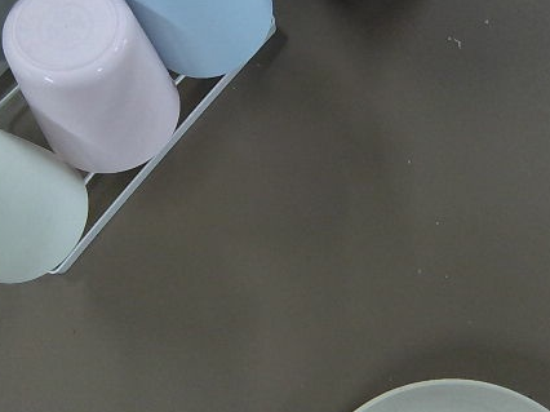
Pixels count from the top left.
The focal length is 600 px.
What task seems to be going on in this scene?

It looks like cups are being placed on or taken from a rack.

Pixel (x=394, y=13) to the cup rack at (x=107, y=217), how far? Measure in inches.

Close to 9.5 inches.

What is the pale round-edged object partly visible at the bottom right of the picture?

Possibly a bowl or plate

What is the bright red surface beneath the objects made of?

The surface isn't red; it's dark grey-brown.

